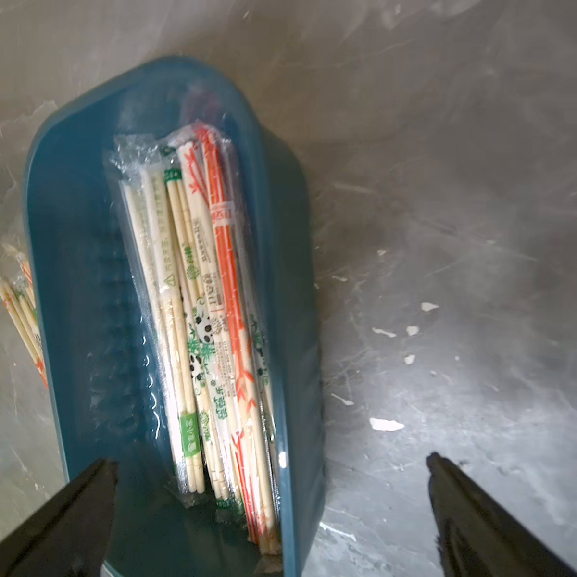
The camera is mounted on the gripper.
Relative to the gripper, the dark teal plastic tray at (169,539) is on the left.
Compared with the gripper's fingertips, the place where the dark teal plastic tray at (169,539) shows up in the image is lower.
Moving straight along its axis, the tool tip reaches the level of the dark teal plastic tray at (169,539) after 5.3 cm.
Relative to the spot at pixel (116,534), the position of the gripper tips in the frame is higher.
